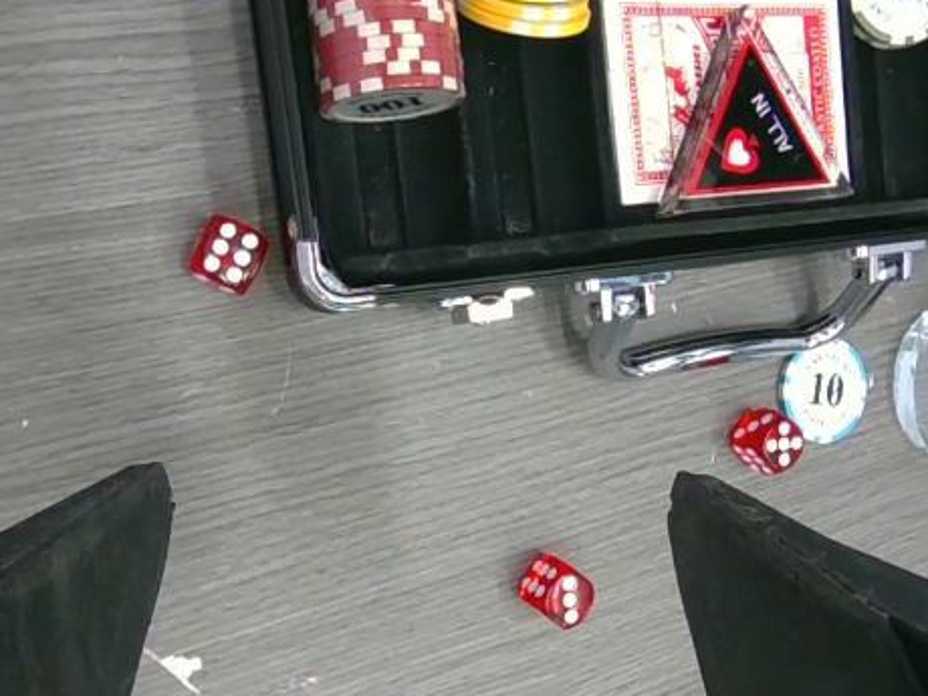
fingers to the red deck at 646,79 forward along the tool axis: 15.8 cm
L/R of the red deck at 646,79 w.r.t. gripper: Right
